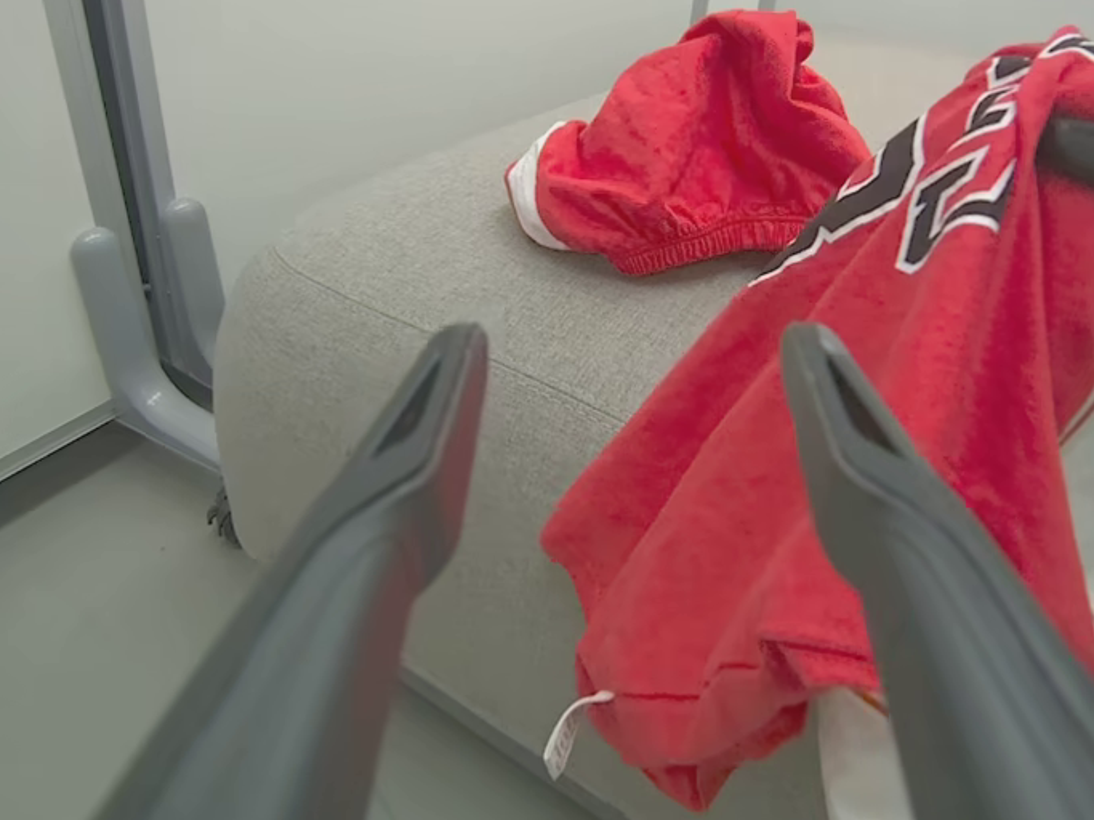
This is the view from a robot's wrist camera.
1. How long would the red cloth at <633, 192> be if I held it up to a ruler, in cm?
It's about 17.4 centimetres long.
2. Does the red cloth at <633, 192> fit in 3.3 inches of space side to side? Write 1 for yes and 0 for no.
0
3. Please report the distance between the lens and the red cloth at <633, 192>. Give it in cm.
Close to 38.6 centimetres.
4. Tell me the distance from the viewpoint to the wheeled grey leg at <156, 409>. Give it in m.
It's 0.704 metres away.
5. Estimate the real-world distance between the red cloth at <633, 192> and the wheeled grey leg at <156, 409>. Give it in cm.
I get 57.3 centimetres.
